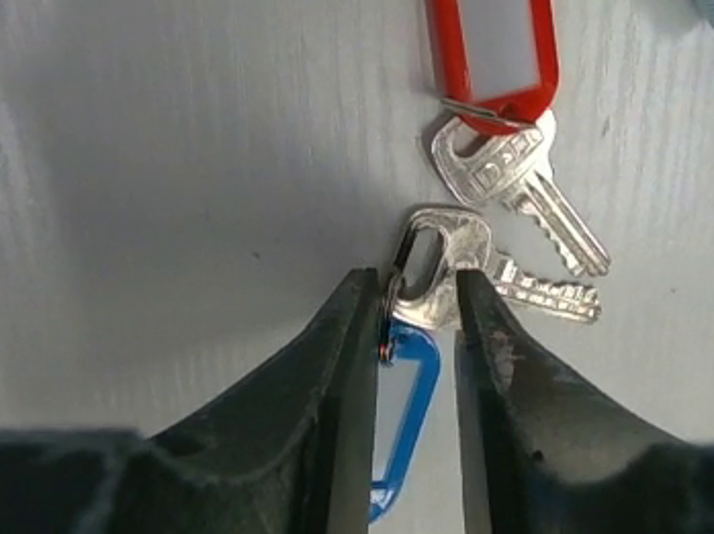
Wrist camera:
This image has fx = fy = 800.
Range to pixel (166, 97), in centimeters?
about 12.8 centimeters
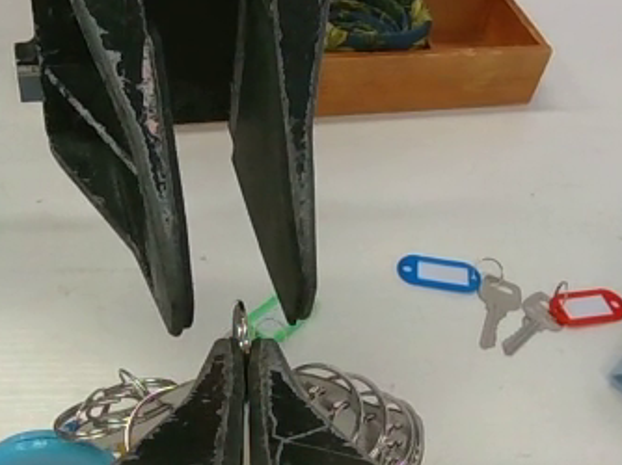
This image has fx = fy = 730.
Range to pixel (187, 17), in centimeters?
about 18.6 centimeters
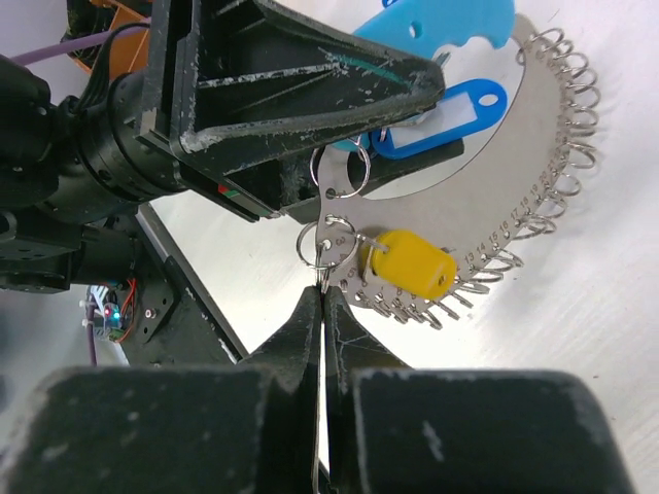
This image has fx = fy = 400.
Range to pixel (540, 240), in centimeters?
about 22.8 centimeters
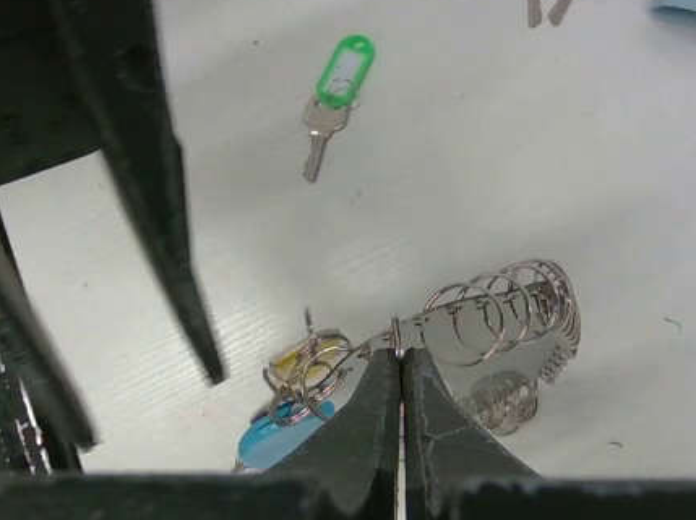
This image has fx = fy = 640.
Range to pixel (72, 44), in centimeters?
about 12.8 centimeters
